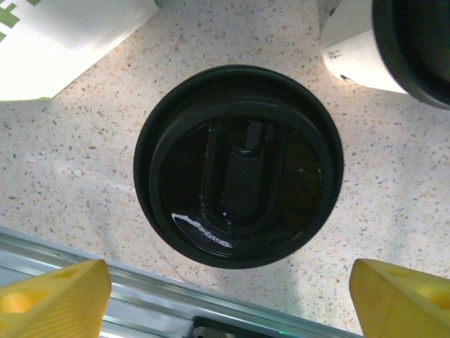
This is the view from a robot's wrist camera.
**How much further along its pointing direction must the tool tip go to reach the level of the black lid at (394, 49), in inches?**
1.8 inches in the pointing direction.

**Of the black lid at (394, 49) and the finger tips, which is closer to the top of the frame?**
The black lid at (394, 49) is nearer the top of the frame than the finger tips.

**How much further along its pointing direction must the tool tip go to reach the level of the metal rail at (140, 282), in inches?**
4.6 inches in the pointing direction.

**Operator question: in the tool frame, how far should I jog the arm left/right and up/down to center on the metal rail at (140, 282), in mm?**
You'd move 82 millimetres left and 135 millimetres down.

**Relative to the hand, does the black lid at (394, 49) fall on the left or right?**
right

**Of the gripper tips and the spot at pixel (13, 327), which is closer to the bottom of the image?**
The spot at pixel (13, 327) is nearer the bottom of the image than the gripper tips.

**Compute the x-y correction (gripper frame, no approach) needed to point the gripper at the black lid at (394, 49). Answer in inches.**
It's 2.5 inches right and 2.7 inches up in the gripper's frame.

